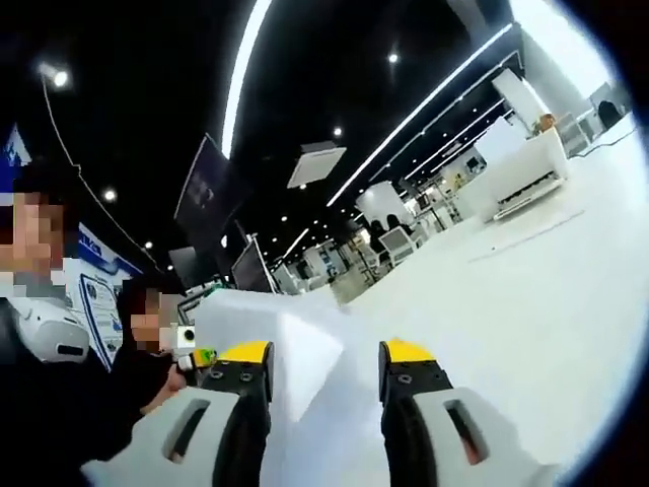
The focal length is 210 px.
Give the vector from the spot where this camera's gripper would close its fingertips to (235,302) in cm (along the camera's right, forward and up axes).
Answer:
(-11.6, 10.2, -1.1)

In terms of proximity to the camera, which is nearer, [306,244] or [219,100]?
[219,100]

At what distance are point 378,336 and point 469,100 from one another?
6202mm

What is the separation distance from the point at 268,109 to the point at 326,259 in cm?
377.1

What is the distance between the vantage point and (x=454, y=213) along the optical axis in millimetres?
4687

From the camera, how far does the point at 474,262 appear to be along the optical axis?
0.367 meters

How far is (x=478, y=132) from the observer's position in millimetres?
4663

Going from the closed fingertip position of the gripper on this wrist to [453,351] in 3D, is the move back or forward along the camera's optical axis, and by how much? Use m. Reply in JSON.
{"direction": "forward", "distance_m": 0.052}

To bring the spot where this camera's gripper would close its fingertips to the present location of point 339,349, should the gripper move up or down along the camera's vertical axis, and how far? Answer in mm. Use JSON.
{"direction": "down", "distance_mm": 23}

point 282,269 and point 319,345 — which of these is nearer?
point 319,345

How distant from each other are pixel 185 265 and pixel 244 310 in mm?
1605

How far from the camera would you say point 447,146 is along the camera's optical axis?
5.223 m

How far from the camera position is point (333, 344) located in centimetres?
15.0

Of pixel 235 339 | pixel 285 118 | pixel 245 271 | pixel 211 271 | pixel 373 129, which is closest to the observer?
pixel 235 339

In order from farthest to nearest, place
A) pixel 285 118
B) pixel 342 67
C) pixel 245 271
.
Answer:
1. pixel 285 118
2. pixel 342 67
3. pixel 245 271

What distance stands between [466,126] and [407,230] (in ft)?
16.052

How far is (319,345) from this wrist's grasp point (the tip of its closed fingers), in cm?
3.2

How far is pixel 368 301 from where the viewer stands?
60.9 centimetres

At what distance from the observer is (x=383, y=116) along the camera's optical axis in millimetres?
3302

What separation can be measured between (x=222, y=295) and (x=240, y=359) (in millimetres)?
210

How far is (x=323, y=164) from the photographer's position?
3545 millimetres

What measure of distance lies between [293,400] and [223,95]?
8.236 ft

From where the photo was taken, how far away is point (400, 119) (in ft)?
11.608

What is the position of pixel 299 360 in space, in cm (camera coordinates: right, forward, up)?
(-1.9, 14.0, -8.4)

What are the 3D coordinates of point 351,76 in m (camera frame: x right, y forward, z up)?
(0.350, 2.189, 2.282)

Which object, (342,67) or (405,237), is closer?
(342,67)

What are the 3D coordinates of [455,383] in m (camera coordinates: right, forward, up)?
(0.116, 0.134, -0.122)
